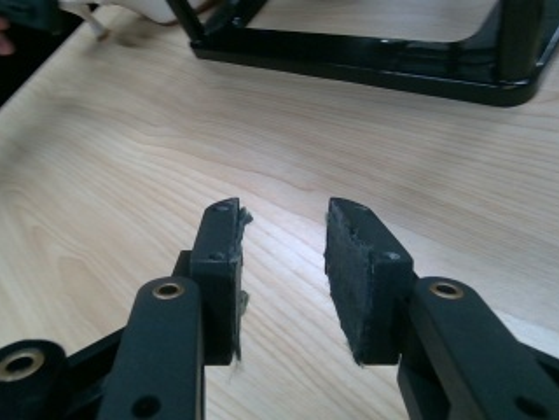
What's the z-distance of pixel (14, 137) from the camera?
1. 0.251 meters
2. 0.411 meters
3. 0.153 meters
2. 0.411 meters
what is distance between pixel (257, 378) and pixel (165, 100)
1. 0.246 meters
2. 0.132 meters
1. 0.246 meters
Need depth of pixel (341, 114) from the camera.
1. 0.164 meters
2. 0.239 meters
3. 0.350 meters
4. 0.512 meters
2. 0.239 meters
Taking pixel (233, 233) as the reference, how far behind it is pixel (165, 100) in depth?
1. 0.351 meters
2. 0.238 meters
2. 0.238 meters
